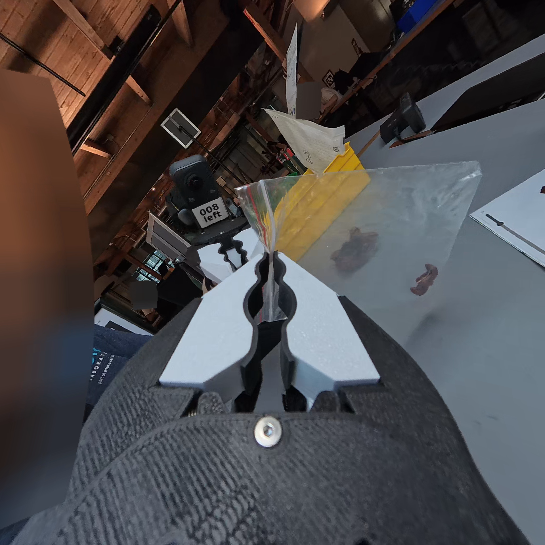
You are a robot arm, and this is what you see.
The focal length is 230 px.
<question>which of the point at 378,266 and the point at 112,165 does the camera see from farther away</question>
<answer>The point at 112,165 is deeper.</answer>
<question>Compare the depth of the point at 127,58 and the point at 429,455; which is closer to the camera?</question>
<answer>The point at 429,455 is closer to the camera.</answer>
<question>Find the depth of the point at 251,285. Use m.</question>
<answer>Roughly 0.10 m from the viewpoint.</answer>
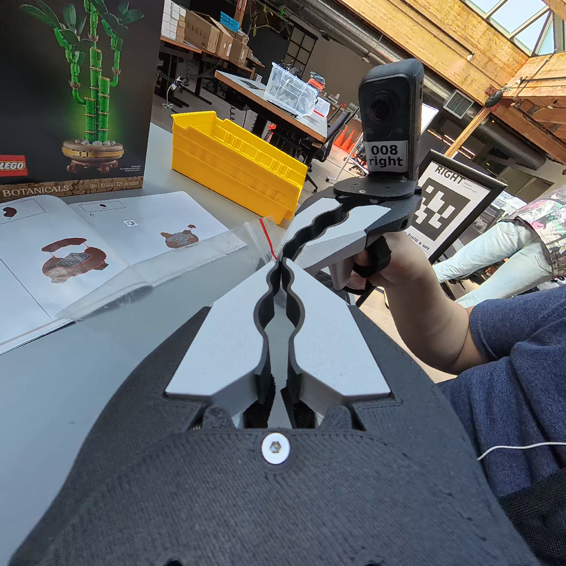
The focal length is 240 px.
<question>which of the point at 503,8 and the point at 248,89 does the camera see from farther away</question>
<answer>The point at 503,8 is deeper.</answer>
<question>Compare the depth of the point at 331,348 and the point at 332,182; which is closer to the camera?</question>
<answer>The point at 331,348 is closer to the camera.</answer>
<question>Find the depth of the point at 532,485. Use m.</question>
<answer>Roughly 0.19 m from the viewpoint.</answer>
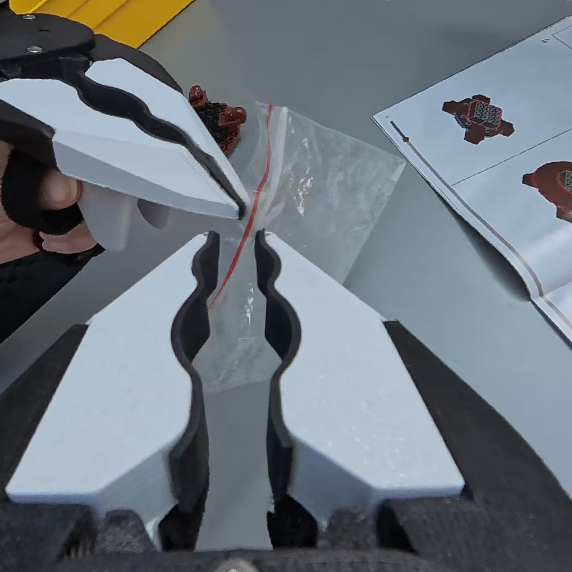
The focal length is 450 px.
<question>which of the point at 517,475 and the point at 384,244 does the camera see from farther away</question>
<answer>The point at 384,244 is deeper.</answer>
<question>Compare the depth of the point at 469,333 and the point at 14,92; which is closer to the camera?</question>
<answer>The point at 14,92 is closer to the camera.</answer>
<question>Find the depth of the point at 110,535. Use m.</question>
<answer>Roughly 0.06 m from the viewpoint.</answer>
